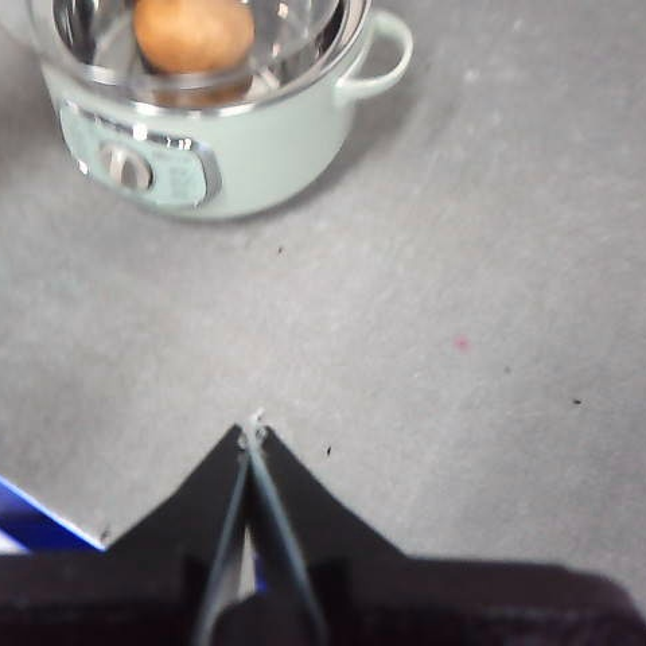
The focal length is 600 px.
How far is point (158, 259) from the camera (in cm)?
49.1
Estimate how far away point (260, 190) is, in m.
0.455
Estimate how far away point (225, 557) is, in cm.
8.8
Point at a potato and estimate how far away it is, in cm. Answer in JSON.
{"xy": [195, 34], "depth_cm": 45.5}
